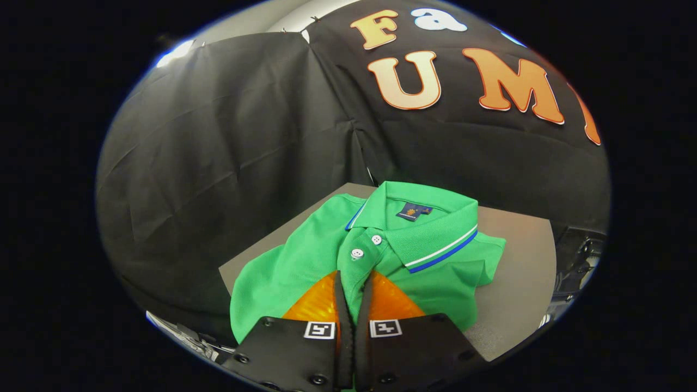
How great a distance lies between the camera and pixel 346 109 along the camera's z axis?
0.869 m

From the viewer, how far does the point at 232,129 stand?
547mm

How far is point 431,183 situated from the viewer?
86.2cm

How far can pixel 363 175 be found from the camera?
106.3 centimetres

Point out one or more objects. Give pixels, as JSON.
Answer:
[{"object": "grey tabletop", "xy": [517, 272]}, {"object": "folded green knit polo shirt", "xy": [380, 256]}]

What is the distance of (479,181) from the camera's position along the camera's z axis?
25.18 inches

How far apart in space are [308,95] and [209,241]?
0.914 m

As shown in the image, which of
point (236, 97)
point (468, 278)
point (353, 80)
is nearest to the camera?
point (468, 278)

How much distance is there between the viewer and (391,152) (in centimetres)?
94.2

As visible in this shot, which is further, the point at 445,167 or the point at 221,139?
the point at 445,167

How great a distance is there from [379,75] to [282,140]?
58.5 cm

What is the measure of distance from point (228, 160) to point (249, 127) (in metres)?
0.184

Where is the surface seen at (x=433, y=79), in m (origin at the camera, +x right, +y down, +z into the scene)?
(0.319, -0.571, 0.487)

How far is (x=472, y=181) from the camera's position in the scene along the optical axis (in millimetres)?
667

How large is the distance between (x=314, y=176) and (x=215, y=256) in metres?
0.663

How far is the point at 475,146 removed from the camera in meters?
0.565

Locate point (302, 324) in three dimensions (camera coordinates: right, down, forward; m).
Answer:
(-0.024, 0.065, 0.063)
